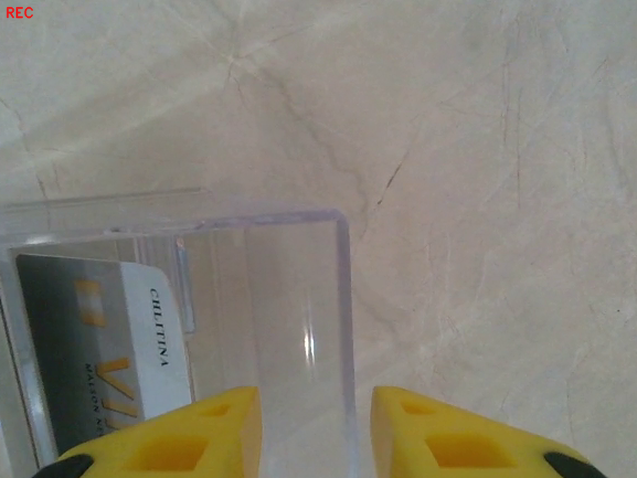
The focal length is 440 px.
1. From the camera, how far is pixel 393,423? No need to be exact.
7 centimetres
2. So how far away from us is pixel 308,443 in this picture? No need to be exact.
17 centimetres
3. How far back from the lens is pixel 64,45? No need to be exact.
12 centimetres
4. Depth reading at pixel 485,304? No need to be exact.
19 centimetres
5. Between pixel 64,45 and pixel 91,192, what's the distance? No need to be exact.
4 centimetres
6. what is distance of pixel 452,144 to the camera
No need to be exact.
17 centimetres
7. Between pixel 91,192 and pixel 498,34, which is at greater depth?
Pixel 498,34
